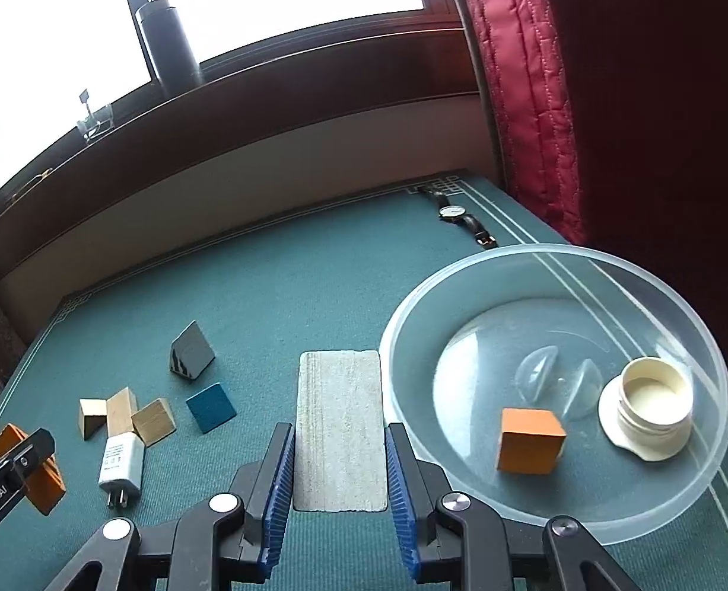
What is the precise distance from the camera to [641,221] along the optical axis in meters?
0.317

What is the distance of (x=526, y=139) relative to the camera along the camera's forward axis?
37.9 cm

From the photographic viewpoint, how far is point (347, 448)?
0.109 m

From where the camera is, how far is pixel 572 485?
14.8cm

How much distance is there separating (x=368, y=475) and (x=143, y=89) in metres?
0.673

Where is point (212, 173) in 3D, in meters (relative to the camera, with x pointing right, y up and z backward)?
(-0.226, 0.192, -0.502)

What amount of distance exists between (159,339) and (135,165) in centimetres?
31.5

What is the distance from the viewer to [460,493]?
0.076 meters

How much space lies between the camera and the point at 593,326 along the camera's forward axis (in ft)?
0.769

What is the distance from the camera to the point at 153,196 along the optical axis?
0.498 metres

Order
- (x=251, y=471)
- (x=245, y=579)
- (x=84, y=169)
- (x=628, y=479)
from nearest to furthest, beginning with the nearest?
(x=245, y=579)
(x=251, y=471)
(x=628, y=479)
(x=84, y=169)

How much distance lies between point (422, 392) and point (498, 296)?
4.27 inches

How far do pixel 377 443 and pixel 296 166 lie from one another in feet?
1.603

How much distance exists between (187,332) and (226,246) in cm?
25.5

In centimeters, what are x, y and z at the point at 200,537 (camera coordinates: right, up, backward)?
(-3.3, -4.8, -5.6)

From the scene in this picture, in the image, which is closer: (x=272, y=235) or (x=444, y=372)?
(x=444, y=372)

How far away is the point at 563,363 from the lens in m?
0.214

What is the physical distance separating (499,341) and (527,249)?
0.083 meters

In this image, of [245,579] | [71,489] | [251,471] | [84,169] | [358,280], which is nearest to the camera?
[245,579]

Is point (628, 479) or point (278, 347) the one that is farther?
point (278, 347)

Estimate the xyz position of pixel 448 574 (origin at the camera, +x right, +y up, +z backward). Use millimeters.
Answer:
(19, -57, -58)

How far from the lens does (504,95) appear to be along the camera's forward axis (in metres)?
0.381
